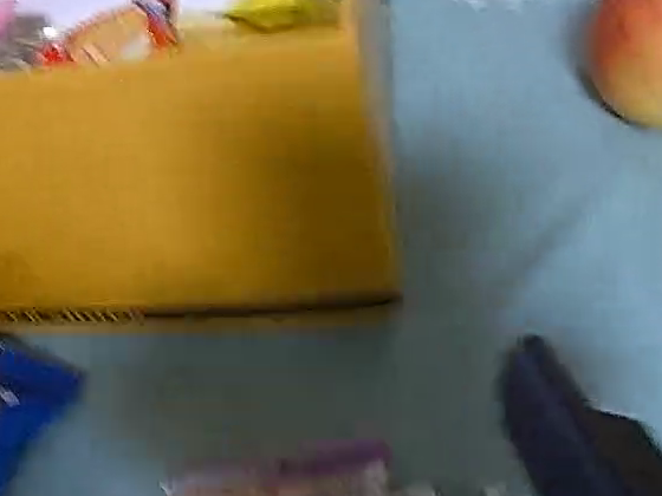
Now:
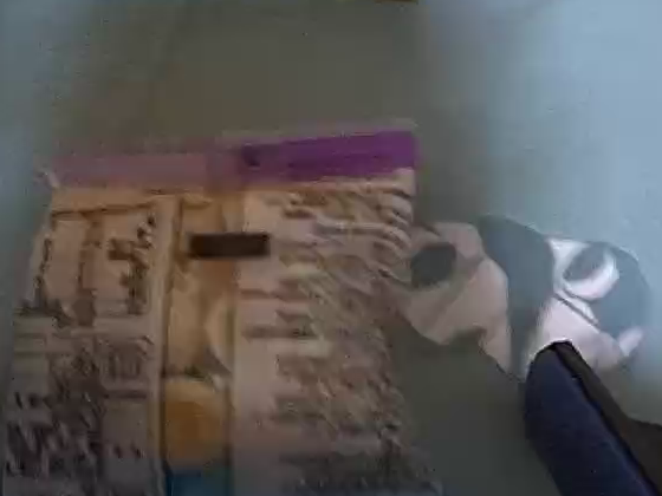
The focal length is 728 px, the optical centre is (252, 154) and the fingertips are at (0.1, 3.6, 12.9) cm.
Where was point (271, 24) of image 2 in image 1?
[293, 357]
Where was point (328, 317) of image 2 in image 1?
out of view
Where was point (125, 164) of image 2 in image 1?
[208, 475]
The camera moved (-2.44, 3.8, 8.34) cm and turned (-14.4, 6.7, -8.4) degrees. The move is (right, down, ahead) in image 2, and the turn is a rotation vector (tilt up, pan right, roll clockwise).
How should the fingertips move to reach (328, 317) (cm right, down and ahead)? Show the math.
In image 1: out of view, so can't triangulate
Depth by eye ≈ 10.9 cm
Right of the camera = (x - centre x) · depth / focal length = (328 - 252) · 10.9 / 728 = 1.1 cm
Down from the camera = (y - centre y) · depth / focal length = (317 - 154) · 10.9 / 728 = 2.4 cm
From the fingertips = (right, down, depth) - fingertips = (1.1, 2.4, 10.9) - (0.1, 3.6, 12.9) = (1.0, -1.2, -2.0) cm
Is that point where the fingertips would close? maybe
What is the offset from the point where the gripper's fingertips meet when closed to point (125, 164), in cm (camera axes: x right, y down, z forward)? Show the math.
In image 1: (208, 475)
Lens distortion: too large to triangulate
Depth by eye ≈ 13.7 cm
Right of the camera = (x - centre x) · depth / focal length = (125 - 252) · 13.7 / 728 = -2.4 cm
Down from the camera = (y - centre y) · depth / focal length = (164 - 154) · 13.7 / 728 = 0.2 cm
From the fingertips = (right, down, depth) - fingertips = (-2.4, 0.2, 13.7) - (0.1, 3.6, 12.9) = (-2.5, -3.4, 0.8) cm
Is that point where the fingertips would close? no
